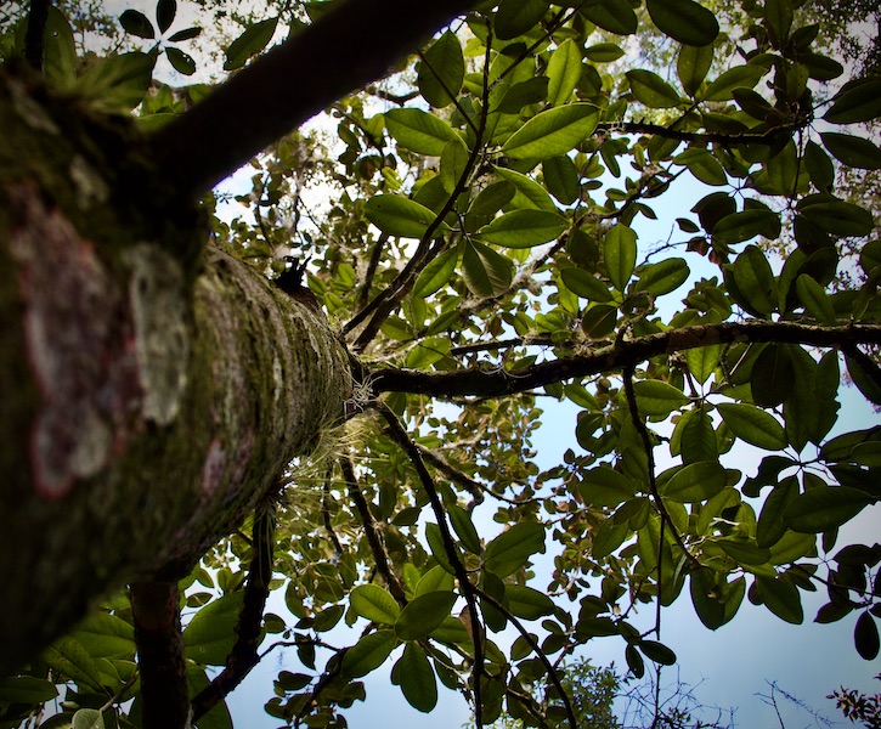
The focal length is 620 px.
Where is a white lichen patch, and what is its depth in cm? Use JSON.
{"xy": [159, 331], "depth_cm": 34.7}
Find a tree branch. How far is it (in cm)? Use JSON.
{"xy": [246, 619], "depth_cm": 83.1}
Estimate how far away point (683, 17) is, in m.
0.756
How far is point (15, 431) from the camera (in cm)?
28.0
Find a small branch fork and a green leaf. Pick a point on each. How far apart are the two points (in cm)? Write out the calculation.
Small branch fork: at (449, 547), depth ≈ 92.4 cm
Green leaf: at (553, 131), depth ≈ 82.7 cm
Offset across the image ≈ 59.8 cm
Depth offset = 92.4 − 82.7 = 9.7 cm
Straight-line distance = √(offset across the image² + depth offset²) = √(59.8² + 9.7²) = 60.6 cm
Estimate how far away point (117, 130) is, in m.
0.351
